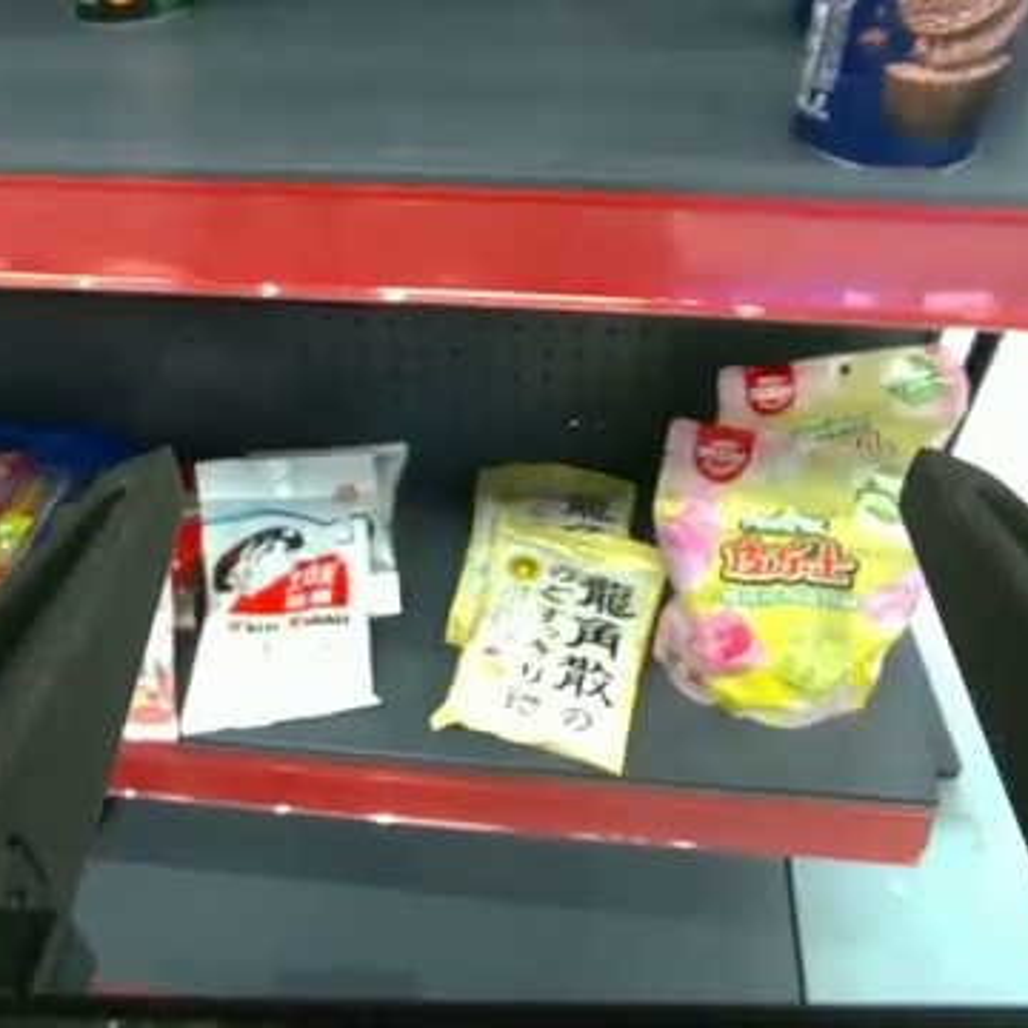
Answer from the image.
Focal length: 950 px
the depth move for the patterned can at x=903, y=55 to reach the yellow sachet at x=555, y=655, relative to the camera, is farther
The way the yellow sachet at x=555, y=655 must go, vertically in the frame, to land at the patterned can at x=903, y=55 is up.
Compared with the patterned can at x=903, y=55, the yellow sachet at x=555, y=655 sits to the left in the photo.
